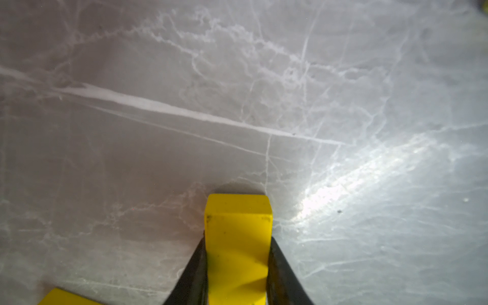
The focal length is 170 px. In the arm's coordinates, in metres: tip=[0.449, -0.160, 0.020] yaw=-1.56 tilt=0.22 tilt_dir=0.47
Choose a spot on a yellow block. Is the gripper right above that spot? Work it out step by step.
Yellow block: at (237, 224)
Going straight down, the gripper lands at: (238, 246)
Error right in the image: about 0.000 m
Error up in the image: about 0.022 m
Image right, in the arm's axes = (cos(yaw), sin(yaw)) = (cos(-1.56), sin(-1.56)) = (0.011, -1.000)
Image up, in the arm's axes = (-sin(yaw), cos(yaw)) = (1.000, 0.011)
Move = error right * image right + error up * image up = 0.000 * (0.011, -1.000) + 0.022 * (1.000, 0.011) = (0.022, 0.000) m
Target = tip + move = (0.449, -0.160) + (0.022, 0.000) = (0.471, -0.160) m
Length of the move = sqrt(0.022^2 + 0.000^2) = 0.022 m
Lined up (within 0.02 m)? 0.022 >= 0.02, so no
